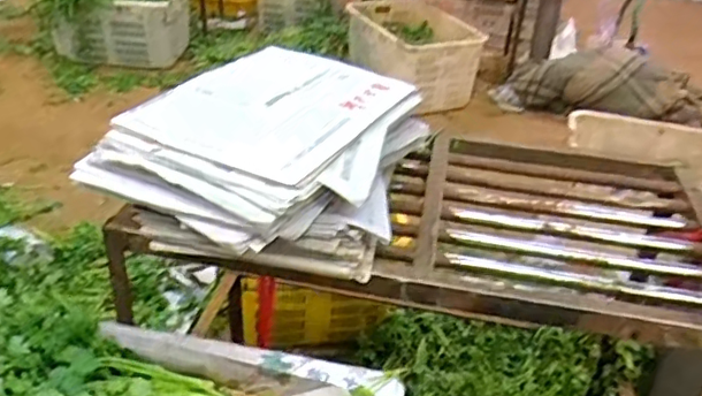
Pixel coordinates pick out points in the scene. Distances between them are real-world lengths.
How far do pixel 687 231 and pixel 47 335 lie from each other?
917 millimetres

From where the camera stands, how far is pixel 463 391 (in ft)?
5.42

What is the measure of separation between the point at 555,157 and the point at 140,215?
0.76m

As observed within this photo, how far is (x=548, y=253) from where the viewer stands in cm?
95.4

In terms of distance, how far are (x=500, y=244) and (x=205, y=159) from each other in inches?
17.81

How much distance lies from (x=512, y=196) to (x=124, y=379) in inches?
27.36

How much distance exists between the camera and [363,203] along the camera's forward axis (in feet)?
2.69

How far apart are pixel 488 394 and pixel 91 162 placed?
1.16m

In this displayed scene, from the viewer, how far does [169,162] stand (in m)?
0.78

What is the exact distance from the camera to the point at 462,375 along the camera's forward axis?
65.76 inches

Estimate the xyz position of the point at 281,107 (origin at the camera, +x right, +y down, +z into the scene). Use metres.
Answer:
(-0.102, -0.132, 0.945)

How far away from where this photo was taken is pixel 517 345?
179.9cm

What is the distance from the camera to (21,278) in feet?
6.34

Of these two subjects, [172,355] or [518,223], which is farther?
[518,223]

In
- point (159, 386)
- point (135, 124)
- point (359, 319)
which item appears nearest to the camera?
point (159, 386)

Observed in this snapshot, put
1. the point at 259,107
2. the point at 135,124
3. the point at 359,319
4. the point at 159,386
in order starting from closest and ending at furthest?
the point at 159,386, the point at 135,124, the point at 259,107, the point at 359,319

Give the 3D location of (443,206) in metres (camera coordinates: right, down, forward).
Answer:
(0.144, 0.013, 1.005)

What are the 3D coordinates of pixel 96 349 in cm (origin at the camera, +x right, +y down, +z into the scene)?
(-26.8, 15.9, 68.0)

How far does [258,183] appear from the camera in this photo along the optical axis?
2.506 feet

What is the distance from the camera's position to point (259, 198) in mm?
744

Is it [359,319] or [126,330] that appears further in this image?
[359,319]

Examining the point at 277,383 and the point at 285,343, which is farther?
the point at 285,343

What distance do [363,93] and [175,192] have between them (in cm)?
36.6
